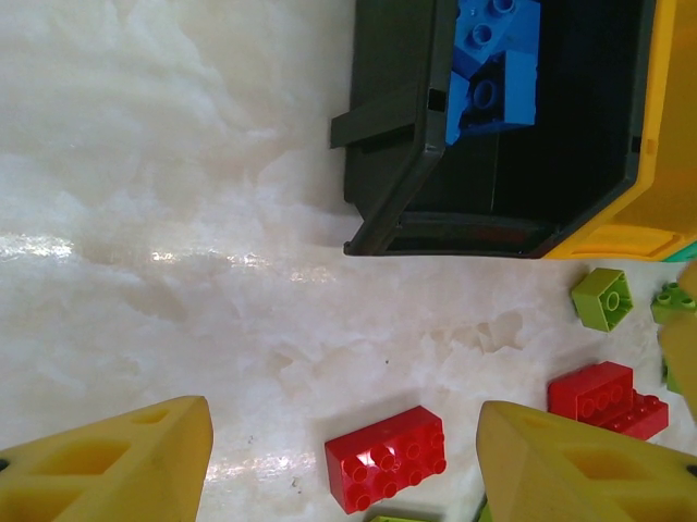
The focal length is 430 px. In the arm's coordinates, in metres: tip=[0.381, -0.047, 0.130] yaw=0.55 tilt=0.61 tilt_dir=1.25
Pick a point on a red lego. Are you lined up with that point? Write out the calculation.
Red lego: pixel (386, 457)
Spot straight below the gripper: (223, 322)
Gap right in the picture ≈ 0.075 m
Gap up in the picture ≈ -0.073 m
Picture right, in the arm's axes = (cos(yaw), sin(yaw)) = (cos(0.55), sin(0.55)) = (0.853, 0.523)
Picture up, in the arm's axes = (-sin(yaw), cos(yaw)) = (-0.523, 0.853)
Move = gap right · picture right + gap up · picture up = 0.075 · (0.853, 0.523) + (-0.073) · (-0.523, 0.853) = (0.102, -0.023) m
New position = tip + move = (0.381, -0.047) + (0.102, -0.023) = (0.483, -0.070) m
Distance to move = √(0.102² + (-0.023)²) = 0.105 m
Lined up (within 0.02 m)? 0.105 ≥ 0.02, so no
